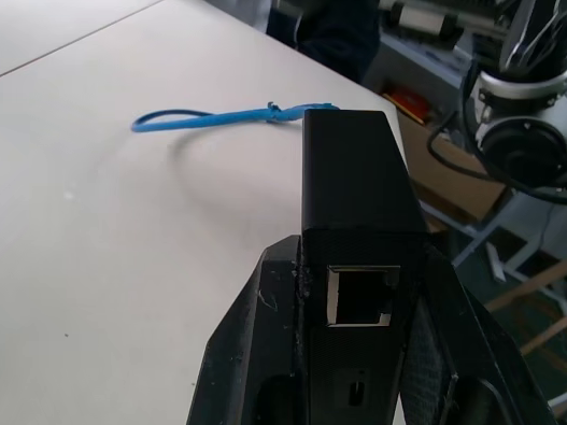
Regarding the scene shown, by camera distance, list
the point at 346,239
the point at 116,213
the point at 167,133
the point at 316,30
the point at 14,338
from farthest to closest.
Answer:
1. the point at 316,30
2. the point at 167,133
3. the point at 116,213
4. the point at 14,338
5. the point at 346,239

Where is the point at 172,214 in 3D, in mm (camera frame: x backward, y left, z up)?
(-305, 78, -2)

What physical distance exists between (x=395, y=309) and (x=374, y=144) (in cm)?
3.9

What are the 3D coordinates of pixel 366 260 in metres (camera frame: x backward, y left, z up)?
(-0.072, -0.014, -0.008)

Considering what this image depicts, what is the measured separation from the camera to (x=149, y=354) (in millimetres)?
225

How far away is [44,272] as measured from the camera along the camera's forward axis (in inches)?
9.21

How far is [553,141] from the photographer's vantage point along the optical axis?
0.299 meters

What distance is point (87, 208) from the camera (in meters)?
0.278

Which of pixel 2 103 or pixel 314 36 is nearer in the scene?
pixel 2 103

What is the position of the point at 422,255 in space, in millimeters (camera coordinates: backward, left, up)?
(-71, -24, -7)

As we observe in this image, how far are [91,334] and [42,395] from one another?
0.118ft

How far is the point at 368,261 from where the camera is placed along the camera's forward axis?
7.2cm

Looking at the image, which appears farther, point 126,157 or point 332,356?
point 126,157

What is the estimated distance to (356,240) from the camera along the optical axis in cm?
7.1

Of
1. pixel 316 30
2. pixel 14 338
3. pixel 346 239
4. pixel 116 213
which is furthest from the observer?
pixel 316 30

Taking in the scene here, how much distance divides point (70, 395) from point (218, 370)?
0.171 metres

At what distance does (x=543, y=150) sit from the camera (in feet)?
0.993

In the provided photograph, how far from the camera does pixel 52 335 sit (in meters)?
0.212

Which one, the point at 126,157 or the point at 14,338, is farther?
the point at 126,157

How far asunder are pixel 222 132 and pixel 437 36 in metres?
0.260

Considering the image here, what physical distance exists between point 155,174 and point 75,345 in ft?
0.488

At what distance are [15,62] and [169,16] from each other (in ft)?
0.810

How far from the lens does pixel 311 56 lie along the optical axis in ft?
2.378
